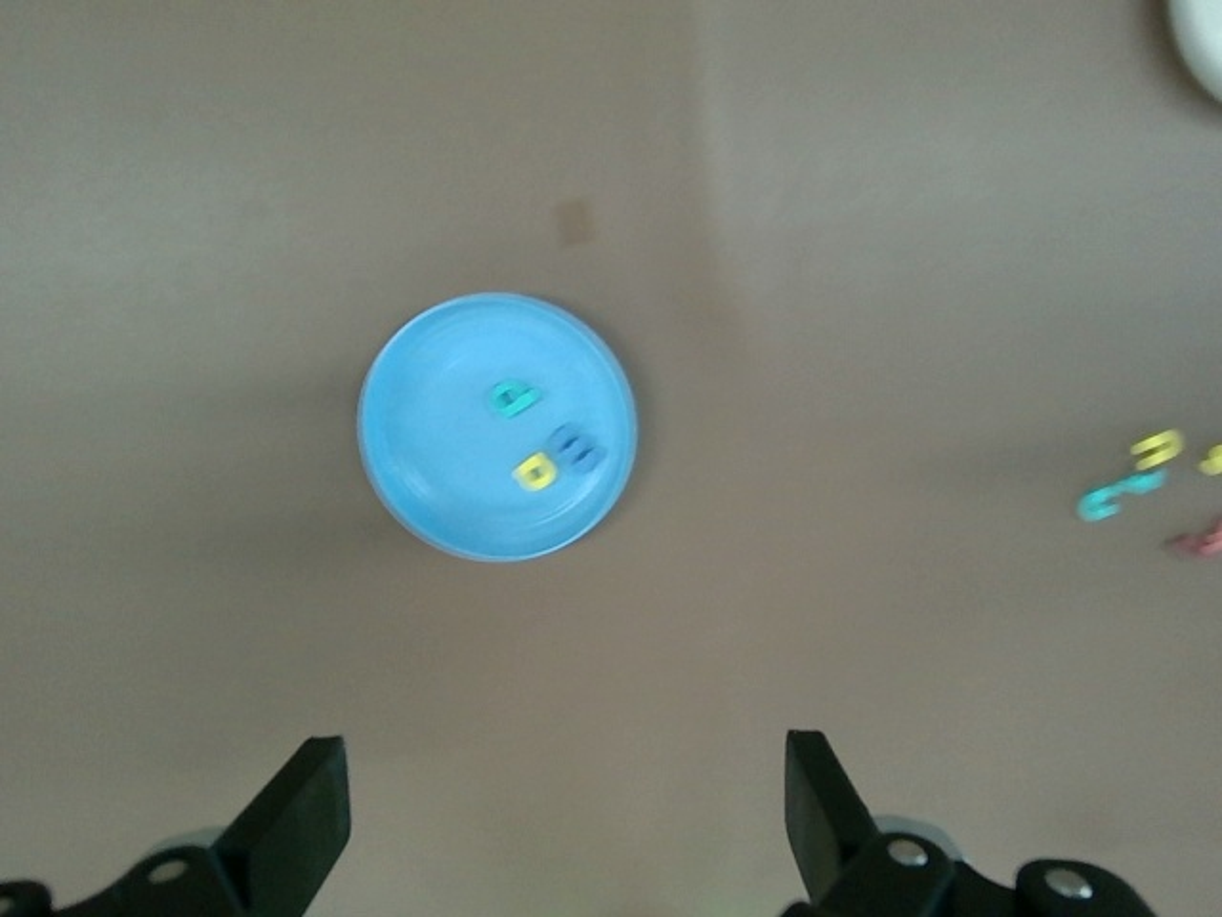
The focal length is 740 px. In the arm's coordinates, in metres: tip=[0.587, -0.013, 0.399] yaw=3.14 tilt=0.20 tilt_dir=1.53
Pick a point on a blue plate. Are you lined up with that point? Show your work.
Blue plate: at (428, 411)
Going straight down, the gripper lands at: (606, 398)
Offset right in the image ≈ -0.133 m
Offset up in the image ≈ -0.008 m
Image right, in the arm's axes = (cos(yaw), sin(yaw)) = (cos(3.14), sin(3.14)) = (-1.000, 0.002)
Image up, in the arm's axes = (-sin(yaw), cos(yaw)) = (-0.002, -1.000)
Move = offset right × image right + offset up × image up = -0.133 × (-1.000, 0.002) + (-0.008) × (-0.002, -1.000) = (0.133, 0.008) m
Goal = tip + move = (0.587, -0.013) + (0.133, 0.008) = (0.720, -0.005) m
Distance to move = √(0.133² + 0.008²) = 0.133 m
Lined up (within 0.02 m)? 0.133 ≥ 0.02, so no
